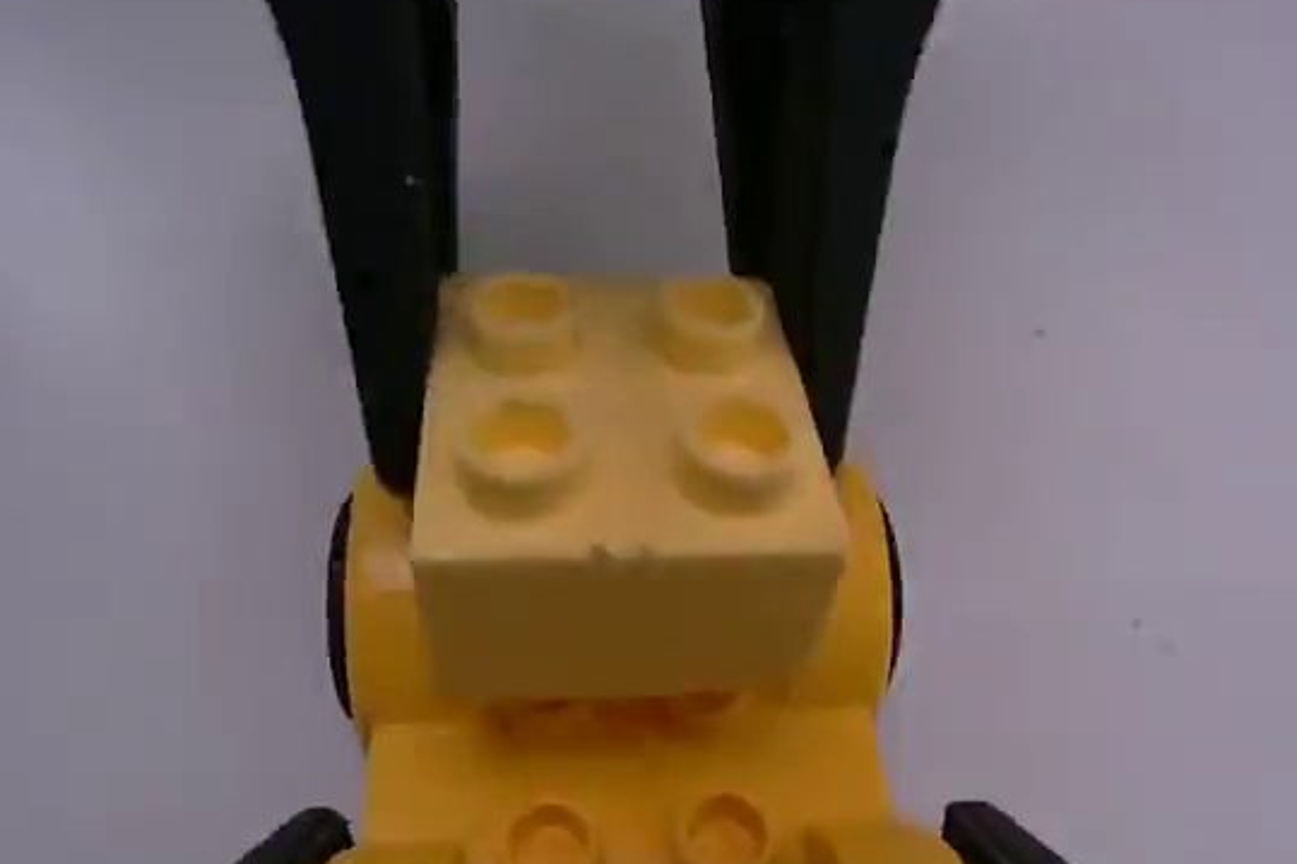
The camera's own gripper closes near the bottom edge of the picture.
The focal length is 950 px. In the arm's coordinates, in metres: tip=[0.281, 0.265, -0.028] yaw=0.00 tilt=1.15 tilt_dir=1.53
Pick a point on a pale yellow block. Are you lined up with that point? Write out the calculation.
Pale yellow block: pixel (626, 612)
Going straight down, the gripper lands at: (654, 860)
Gap right in the picture ≈ -0.004 m
Gap up in the picture ≈ 0.006 m
Picture right, in the arm's axes = (cos(yaw), sin(yaw)) = (cos(0.00), sin(0.00)) = (1.000, 0.000)
Picture up, in the arm's axes = (-sin(yaw), cos(yaw)) = (0.000, 1.000)
Move = gap right · picture right + gap up · picture up = -0.004 · (1.000, 0.000) + 0.006 · (0.000, 1.000) = (-0.004, 0.006) m
New position = tip + move = (0.281, 0.265) + (-0.004, 0.006) = (0.277, 0.271) m
Distance to move = √((-0.004)² + 0.006²) = 0.007 m
Lined up (within 0.02 m)? 0.007 < 0.02, so yes
